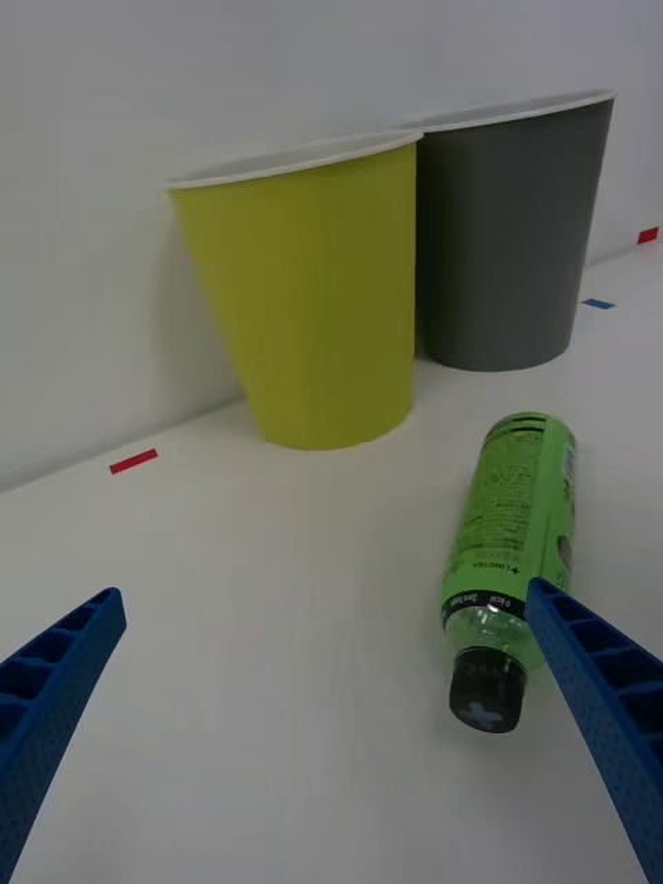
Range to the small PET bottle, in meters? Answer in JSON.

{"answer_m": 0.266}

Range to the gray bin at x=510, y=231, in meters? Answer in JSON.

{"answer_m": 0.468}

Range to the light green bin at x=315, y=293, in meters? Answer in JSON.

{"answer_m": 0.394}

What does the small PET bottle measure across, in meters? Answer in JSON.

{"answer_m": 0.060}

